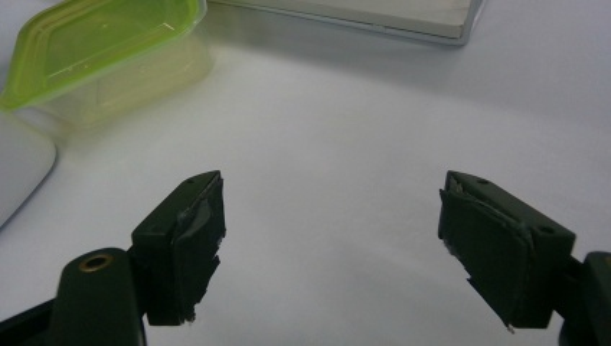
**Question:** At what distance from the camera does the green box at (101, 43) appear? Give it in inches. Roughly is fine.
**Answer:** 9 in

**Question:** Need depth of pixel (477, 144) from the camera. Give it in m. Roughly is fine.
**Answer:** 0.17 m

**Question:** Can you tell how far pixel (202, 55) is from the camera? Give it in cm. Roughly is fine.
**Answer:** 26 cm

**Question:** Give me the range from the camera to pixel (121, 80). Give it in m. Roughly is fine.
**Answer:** 0.27 m

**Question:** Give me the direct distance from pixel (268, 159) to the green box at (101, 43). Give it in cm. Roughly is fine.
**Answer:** 16 cm

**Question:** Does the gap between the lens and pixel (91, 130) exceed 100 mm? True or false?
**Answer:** true

